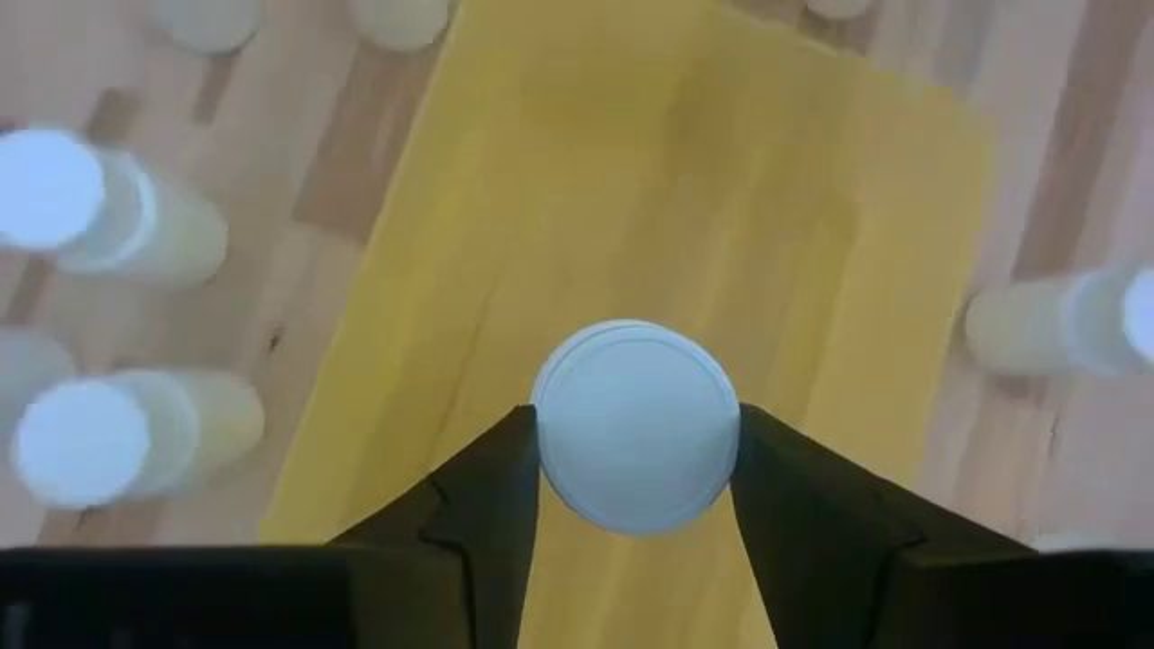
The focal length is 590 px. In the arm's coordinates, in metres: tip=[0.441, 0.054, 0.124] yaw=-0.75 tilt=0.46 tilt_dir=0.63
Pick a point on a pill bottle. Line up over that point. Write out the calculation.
Pill bottle: pixel (635, 428)
Where the gripper would land: (637, 429)
Error right in the picture ≈ -0.002 m
Error up in the picture ≈ 0.001 m
Picture right, in the arm's axes = (cos(yaw), sin(yaw)) = (cos(-0.75), sin(-0.75)) = (0.732, -0.682)
Picture up, in the arm's axes = (-sin(yaw), cos(yaw)) = (0.682, 0.732)
Move = error right * picture right + error up * picture up = -0.002 * (0.732, -0.682) + 0.001 * (0.682, 0.732) = (-0.001, 0.002) m
Target = tip + move = (0.441, 0.054) + (-0.001, 0.002) = (0.440, 0.056) m
Length of the move = sqrt((-0.001)^2 + 0.002^2) = 0.002 m
Lined up to begin with (within 0.02 m)? 0.002 < 0.02, so yes
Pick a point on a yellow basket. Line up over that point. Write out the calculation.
Yellow basket: pixel (722, 217)
Where the gripper would land: (637, 429)
Error right in the picture ≈ 0.063 m
Error up in the picture ≈ 0.081 m
Picture right, in the arm's axes = (cos(yaw), sin(yaw)) = (cos(-0.75), sin(-0.75)) = (0.732, -0.682)
Picture up, in the arm's axes = (-sin(yaw), cos(yaw)) = (0.682, 0.732)
Move = error right * picture right + error up * picture up = 0.063 * (0.732, -0.682) + 0.081 * (0.682, 0.732) = (0.101, 0.016) m
Target = tip + move = (0.441, 0.054) + (0.101, 0.016) = (0.542, 0.070) m
Length of the move = sqrt(0.101^2 + 0.016^2) = 0.102 m
Lined up to begin with (within 0.02 m)? 0.102 >= 0.02, so no
